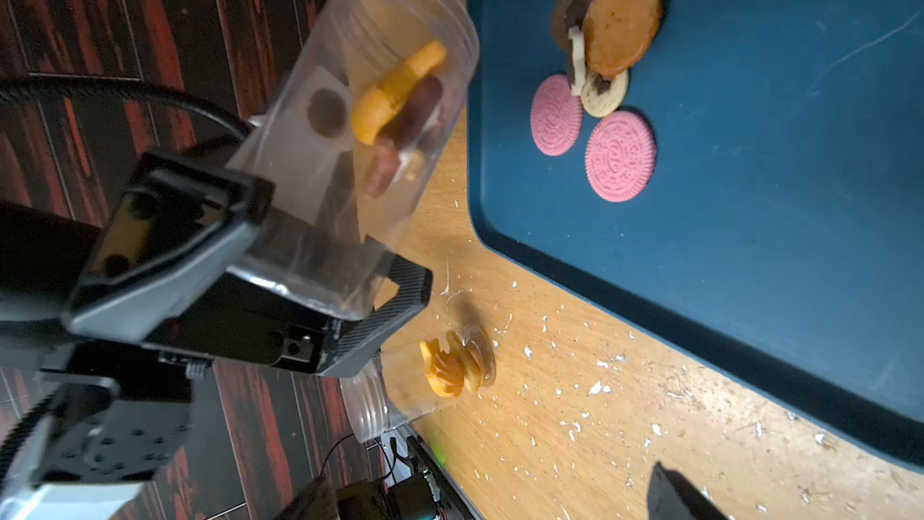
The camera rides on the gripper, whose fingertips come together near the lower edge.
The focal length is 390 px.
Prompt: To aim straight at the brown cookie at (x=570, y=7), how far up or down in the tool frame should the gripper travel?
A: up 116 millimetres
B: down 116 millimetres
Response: A

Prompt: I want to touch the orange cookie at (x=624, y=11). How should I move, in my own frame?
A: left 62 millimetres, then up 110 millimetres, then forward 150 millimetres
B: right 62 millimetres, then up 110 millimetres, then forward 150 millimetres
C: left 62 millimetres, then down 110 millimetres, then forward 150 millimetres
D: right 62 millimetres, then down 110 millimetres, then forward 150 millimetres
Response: B

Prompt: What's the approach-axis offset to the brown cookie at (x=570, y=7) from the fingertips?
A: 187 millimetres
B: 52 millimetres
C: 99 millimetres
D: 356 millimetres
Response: A

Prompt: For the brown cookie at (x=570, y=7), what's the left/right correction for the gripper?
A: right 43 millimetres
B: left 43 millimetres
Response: A

